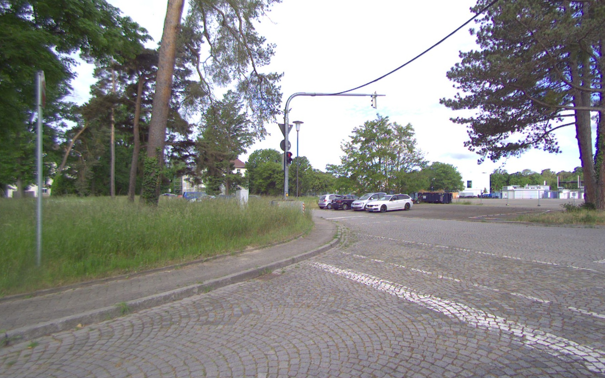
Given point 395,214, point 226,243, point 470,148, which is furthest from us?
point 470,148

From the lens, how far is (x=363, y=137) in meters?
39.1

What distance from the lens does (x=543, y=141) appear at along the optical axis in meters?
25.6

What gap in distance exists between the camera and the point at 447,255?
800cm

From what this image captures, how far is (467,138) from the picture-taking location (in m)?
24.5

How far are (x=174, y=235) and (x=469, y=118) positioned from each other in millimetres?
18931

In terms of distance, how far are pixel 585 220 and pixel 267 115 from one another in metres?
15.5

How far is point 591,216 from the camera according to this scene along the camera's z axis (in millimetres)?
15701

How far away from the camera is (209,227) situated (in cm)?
827

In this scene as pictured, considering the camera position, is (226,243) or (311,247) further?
(311,247)

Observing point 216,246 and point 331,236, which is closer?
point 216,246

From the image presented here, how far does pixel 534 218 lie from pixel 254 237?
597 inches

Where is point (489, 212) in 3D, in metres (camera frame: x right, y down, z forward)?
(12.13, 1.49, 21.36)

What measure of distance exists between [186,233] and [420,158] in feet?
121

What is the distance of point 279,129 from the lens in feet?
56.3

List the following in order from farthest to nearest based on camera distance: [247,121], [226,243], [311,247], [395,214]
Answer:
[395,214], [247,121], [311,247], [226,243]

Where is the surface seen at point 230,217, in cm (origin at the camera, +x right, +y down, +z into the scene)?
(-204, 79, 951)

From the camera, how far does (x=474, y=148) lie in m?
25.7

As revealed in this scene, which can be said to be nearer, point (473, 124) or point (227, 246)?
point (227, 246)

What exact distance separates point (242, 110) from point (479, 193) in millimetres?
45372

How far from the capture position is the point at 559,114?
25867 millimetres

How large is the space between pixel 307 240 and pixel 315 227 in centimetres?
385

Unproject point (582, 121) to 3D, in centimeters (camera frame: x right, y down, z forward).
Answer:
(1782, -413, 2074)
